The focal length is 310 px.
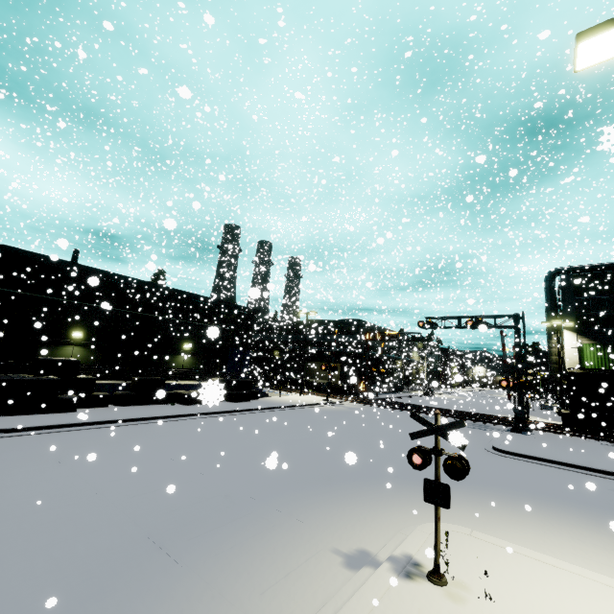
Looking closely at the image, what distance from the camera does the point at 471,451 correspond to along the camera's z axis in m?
16.8

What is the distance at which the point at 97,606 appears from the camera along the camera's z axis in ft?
15.5

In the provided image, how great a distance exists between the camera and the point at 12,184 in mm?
8719

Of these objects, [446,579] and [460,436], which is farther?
[446,579]

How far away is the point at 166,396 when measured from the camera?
2222cm

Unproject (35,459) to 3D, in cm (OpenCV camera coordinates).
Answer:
(-928, 519, 1048)

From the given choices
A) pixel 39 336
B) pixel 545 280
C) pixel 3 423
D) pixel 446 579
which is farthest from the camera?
pixel 545 280

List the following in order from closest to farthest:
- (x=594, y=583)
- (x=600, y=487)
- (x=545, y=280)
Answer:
1. (x=594, y=583)
2. (x=600, y=487)
3. (x=545, y=280)

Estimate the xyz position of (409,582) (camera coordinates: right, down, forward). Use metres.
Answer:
(1.82, 4.91, 5.46)

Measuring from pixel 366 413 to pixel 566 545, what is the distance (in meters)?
20.8

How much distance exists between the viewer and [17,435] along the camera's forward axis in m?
12.8

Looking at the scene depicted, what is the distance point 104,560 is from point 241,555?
2.54 m

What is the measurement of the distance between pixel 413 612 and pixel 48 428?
16198 millimetres

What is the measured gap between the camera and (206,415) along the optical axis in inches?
794

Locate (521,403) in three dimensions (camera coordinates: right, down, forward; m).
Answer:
(16.54, 7.44, 23.69)

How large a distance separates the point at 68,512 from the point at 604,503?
16664mm

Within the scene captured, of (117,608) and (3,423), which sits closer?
(117,608)

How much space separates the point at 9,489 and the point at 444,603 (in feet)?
35.0

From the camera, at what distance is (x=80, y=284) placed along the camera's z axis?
27172 mm

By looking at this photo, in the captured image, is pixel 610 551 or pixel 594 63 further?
pixel 610 551

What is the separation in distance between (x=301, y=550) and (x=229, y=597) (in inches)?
75.2

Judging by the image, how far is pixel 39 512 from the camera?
720 centimetres

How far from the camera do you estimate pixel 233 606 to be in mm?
4949
